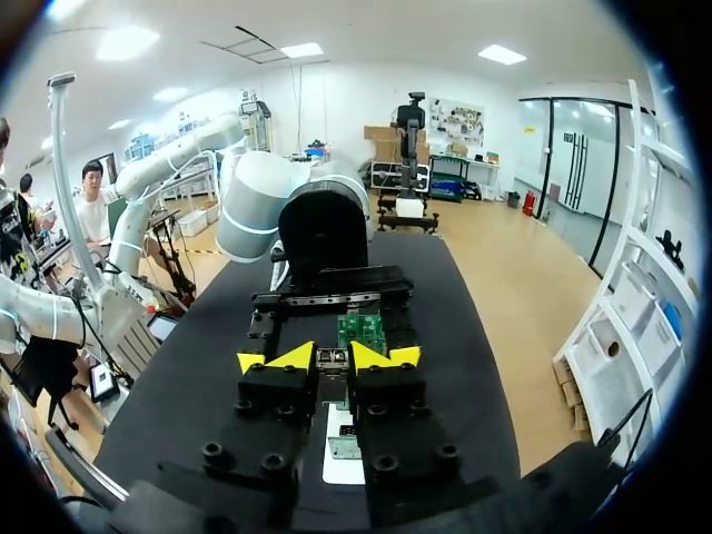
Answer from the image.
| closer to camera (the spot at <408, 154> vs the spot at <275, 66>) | The spot at <408, 154>. |
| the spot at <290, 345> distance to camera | 0.4 m. |
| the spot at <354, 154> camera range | 3.8 m. |
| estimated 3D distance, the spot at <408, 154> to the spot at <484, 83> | 2.9 m. |
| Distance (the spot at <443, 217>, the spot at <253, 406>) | 3.2 m. |
